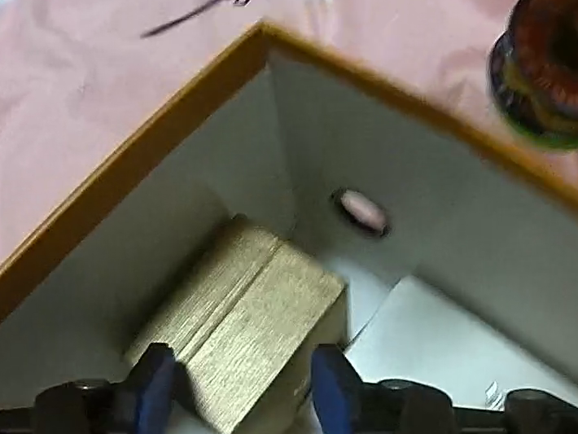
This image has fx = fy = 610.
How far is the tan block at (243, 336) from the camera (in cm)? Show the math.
True size ≈ 5.6 cm
Opposite edges: (192, 407), (306, 253)
Size in pixels = √((306 - 192)² + (407 - 253)²) = 192 px
Distance from the camera = focal length · true size / size in pixels = 610 · 5.6 / 192 = 17.8 cm
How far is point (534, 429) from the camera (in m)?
0.081
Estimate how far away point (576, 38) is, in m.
0.138
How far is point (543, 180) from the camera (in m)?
0.120
